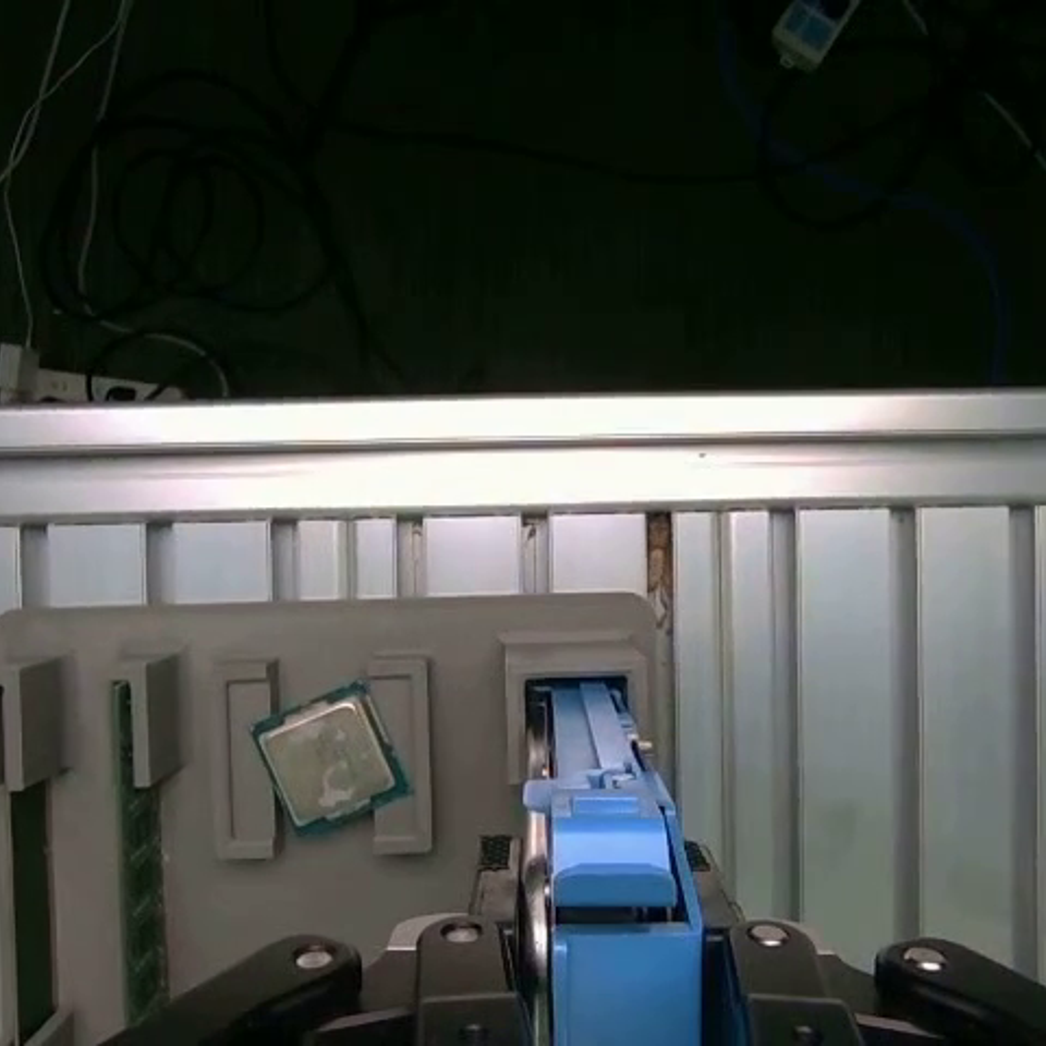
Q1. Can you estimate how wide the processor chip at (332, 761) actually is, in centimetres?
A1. The processor chip at (332, 761): about 3.6 cm.

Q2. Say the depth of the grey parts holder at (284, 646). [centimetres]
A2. The depth is 26.4 cm.

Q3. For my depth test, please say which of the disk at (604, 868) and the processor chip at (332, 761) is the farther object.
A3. The processor chip, it's more distant.

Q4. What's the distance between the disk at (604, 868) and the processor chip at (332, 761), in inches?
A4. Estimated: 6.1 in.

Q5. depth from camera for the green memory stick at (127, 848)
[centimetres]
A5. I'd say 24.8 cm.

